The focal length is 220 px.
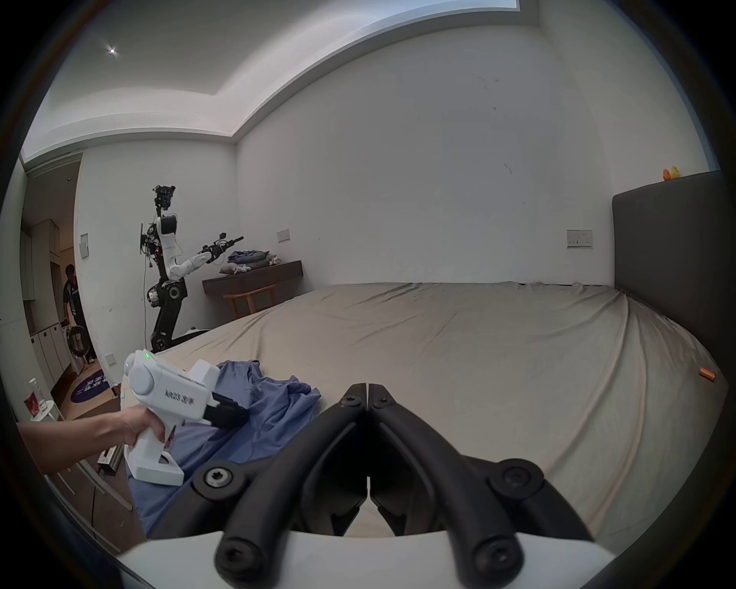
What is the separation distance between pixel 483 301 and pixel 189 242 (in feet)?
8.214

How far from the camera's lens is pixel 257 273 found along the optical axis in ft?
4.778

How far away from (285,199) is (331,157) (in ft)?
1.910

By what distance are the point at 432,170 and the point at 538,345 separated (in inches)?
42.48

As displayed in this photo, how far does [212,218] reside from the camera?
6.133ft

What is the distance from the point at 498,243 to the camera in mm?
1037

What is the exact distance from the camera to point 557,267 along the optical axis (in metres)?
0.888

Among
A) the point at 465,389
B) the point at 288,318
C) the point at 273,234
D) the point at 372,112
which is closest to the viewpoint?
the point at 465,389

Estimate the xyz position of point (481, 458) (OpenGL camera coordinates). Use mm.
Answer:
(157, -226, -220)

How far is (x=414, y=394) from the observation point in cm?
39.3

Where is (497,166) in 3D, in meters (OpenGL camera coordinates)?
(0.703, 0.694, -0.914)

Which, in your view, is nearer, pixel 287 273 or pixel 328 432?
pixel 328 432

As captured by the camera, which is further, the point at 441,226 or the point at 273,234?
the point at 273,234

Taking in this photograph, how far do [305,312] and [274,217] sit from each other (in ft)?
4.096

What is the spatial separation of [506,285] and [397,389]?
0.931m

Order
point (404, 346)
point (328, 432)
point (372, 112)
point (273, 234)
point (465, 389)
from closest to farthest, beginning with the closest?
point (328, 432) → point (465, 389) → point (404, 346) → point (372, 112) → point (273, 234)

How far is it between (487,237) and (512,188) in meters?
0.314

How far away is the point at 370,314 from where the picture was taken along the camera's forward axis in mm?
903

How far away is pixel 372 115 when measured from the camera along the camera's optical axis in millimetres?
1147

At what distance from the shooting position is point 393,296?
1.100 metres

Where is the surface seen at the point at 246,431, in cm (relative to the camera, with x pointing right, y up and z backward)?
(-22.2, -24.9, -30.8)

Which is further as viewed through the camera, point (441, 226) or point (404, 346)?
point (441, 226)

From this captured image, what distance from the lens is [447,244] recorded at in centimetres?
118.5
